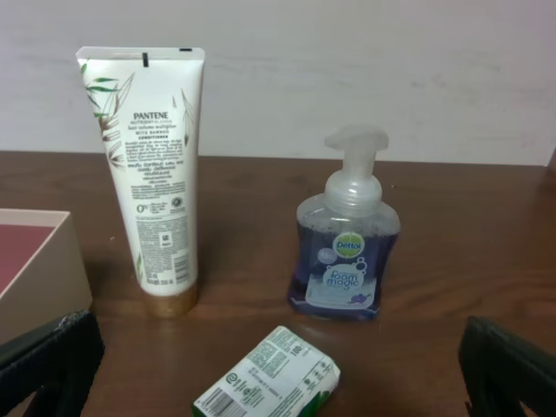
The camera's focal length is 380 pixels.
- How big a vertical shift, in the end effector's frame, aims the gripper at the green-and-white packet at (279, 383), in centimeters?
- down: 13.1cm
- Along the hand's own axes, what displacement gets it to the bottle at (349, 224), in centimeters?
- right: 5.3cm, then down: 5.3cm, then forward: 17.1cm
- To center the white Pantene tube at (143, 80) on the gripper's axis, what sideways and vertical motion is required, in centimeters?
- left: 8.3cm, then up: 4.6cm
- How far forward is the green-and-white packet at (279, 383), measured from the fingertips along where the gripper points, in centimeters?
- 9.9cm
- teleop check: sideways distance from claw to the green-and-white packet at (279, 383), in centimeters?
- right: 0.3cm
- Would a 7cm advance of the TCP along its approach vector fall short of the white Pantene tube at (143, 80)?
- yes
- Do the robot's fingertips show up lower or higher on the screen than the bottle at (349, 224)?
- lower
